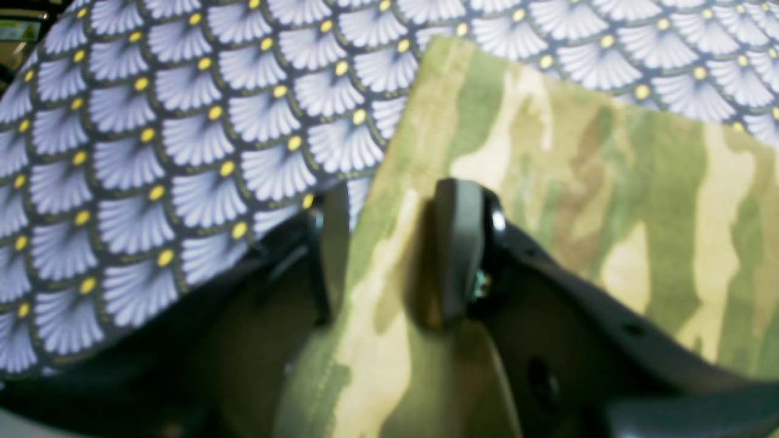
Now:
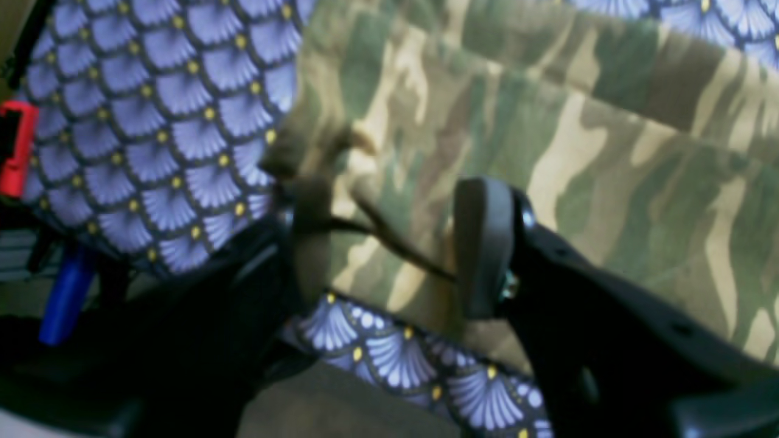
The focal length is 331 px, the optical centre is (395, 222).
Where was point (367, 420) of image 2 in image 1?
out of view
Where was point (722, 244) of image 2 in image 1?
out of view
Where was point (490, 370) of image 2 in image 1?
out of view
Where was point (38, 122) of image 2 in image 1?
out of view
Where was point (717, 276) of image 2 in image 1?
out of view
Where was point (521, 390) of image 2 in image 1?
out of view
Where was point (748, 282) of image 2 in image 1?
out of view
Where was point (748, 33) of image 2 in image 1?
out of view
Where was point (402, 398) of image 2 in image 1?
out of view
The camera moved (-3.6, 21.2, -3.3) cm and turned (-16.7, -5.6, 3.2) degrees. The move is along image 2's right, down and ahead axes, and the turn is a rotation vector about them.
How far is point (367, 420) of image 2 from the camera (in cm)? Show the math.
In image 1: out of view, so can't triangulate
Estimated depth ≈ 91.5 cm
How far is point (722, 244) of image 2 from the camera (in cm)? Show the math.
In image 1: out of view, so can't triangulate
Estimated depth ≈ 12.3 cm
